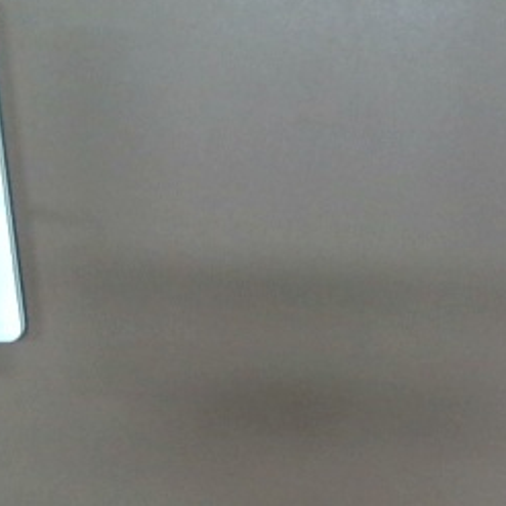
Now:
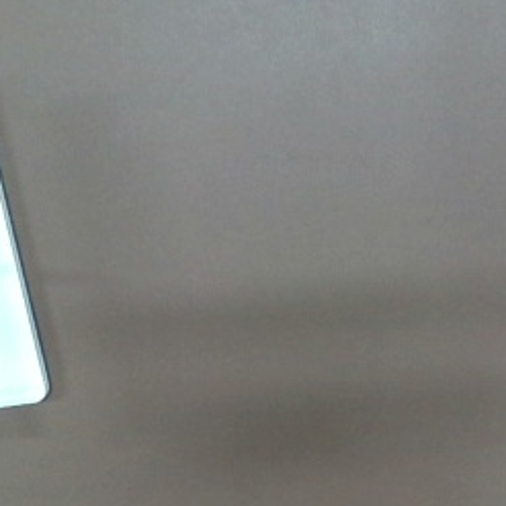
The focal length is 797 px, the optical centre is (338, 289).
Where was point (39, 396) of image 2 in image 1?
[14, 335]
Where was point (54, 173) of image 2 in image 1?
[53, 106]
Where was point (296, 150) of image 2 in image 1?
[307, 113]
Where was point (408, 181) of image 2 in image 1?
[418, 159]
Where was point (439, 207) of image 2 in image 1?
[446, 190]
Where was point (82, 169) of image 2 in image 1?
[84, 105]
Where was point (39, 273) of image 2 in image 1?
[27, 208]
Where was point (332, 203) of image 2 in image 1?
[338, 173]
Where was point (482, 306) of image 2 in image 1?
[477, 296]
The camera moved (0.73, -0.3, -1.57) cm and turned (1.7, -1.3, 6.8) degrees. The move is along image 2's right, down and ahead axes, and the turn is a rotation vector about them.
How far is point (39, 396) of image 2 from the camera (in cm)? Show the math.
Same point in image 1: (14, 335)
Lens distortion: small
With the camera's turn undone = (14, 335) rotated by (-1.7, 1.3, -6.8) degrees = (43, 395)
Shift in x = 43 − 39 = 4 px, too small to triangulate
Depth by eye ≈ 58.8 cm
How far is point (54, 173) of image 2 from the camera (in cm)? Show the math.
Same point in image 1: (53, 106)
Lens distortion: small
With the camera's turn undone = (53, 106) rotated by (-1.7, 1.3, -6.8) degrees = (57, 165)
Shift in y = 165 − 173 = -8 px, too small to triangulate
Depth by eye ≈ 56.0 cm
